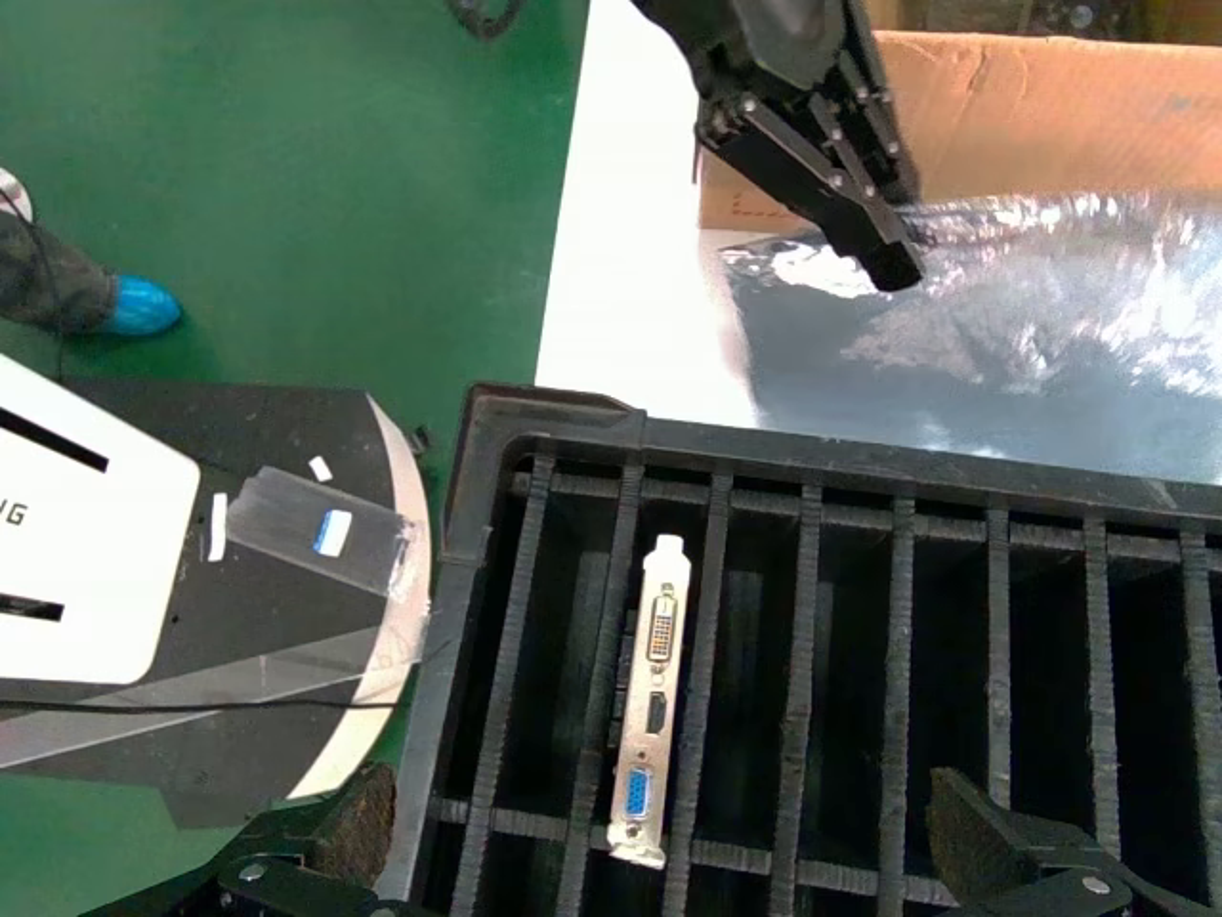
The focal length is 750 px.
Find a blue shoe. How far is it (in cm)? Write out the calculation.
Position in the image: (146, 310)
Opposite edges: (134, 336), (154, 284)
Size in the image = √((154 - 134)² + (336 - 284)²) = 56 px
Physical size ≈ 9.5 cm
Depth = focal length × physical size / size in the image = 750 × 9.5 / 56 = 127.2 cm
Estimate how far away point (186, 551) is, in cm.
92.1
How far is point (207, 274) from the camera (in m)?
1.34
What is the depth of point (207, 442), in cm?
96.8
